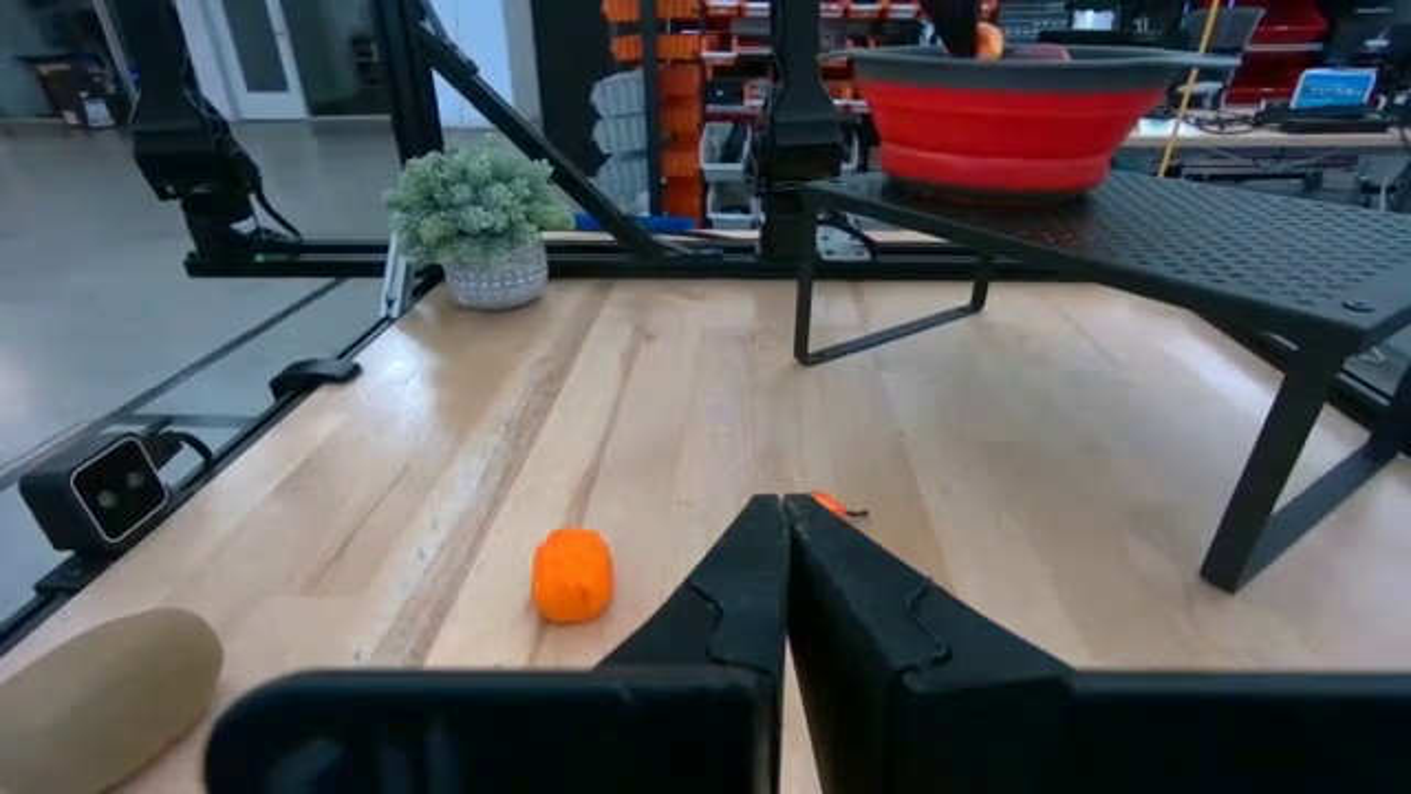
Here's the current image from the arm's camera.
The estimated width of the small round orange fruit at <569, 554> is 0.035 meters.
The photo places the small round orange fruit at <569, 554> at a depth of 0.316 meters.
